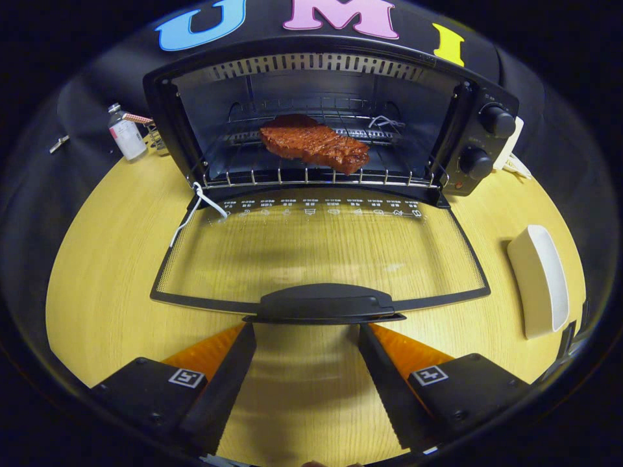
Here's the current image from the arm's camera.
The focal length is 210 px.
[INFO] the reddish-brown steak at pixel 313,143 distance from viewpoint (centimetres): 15.0
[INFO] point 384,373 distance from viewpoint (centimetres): 8.1
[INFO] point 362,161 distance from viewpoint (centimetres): 13.8
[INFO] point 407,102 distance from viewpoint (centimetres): 19.4
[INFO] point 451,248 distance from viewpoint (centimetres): 18.6
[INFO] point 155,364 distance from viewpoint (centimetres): 5.9
